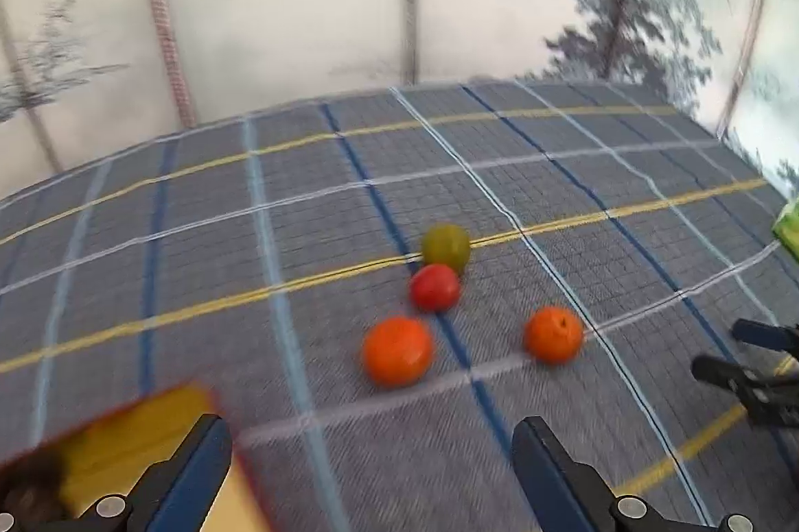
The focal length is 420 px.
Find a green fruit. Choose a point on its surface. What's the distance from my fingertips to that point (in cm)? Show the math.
Where the fingertips would meet: at (369, 414), depth ≈ 13.1 cm
Green fruit: at (446, 245), depth ≈ 29.1 cm
Ahead = object depth − fingertip depth = 29.1 − 13.1 = 16.0 cm
Right of the fingertips ≈ 5.4 cm
Down from the fingertips ≈ -7.7 cm
Straight-line distance = √(ahead² + right² + down²) = √(16.0² + 5.4² + (-7.7)²) = 18.6 cm
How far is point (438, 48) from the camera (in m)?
0.800
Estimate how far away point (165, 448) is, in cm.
22.8
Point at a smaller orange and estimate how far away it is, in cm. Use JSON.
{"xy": [553, 331], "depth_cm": 24.4}
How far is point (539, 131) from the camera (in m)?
0.465
